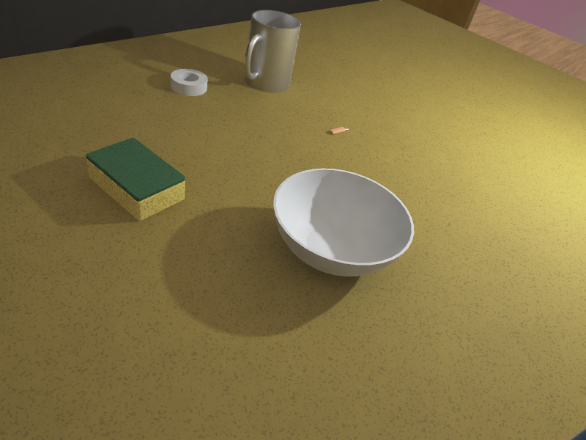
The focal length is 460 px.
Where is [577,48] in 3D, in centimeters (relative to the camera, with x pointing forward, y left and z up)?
(402.6, -249.5, 150.0)

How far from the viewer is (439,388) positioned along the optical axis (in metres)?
0.438

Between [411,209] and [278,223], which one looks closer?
[278,223]

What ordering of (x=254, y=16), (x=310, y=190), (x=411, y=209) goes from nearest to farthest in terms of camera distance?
(x=310, y=190), (x=411, y=209), (x=254, y=16)

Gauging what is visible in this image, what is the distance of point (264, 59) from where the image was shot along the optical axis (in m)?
0.786

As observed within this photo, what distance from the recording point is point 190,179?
1.981 feet

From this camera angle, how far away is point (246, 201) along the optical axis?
59.1 cm

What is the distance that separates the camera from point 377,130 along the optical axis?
0.793 m

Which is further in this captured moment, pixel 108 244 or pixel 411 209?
pixel 411 209

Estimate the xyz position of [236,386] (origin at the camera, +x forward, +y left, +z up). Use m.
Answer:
(0.403, 0.049, -0.146)

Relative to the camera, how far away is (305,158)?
0.687 metres

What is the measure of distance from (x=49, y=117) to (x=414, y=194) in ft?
1.750

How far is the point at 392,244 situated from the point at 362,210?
0.222ft

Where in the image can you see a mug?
[271, 50]

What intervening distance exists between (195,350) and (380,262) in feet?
0.655

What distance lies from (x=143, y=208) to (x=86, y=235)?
0.066m

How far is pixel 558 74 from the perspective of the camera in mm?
1183

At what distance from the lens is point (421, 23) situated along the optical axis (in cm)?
129.7
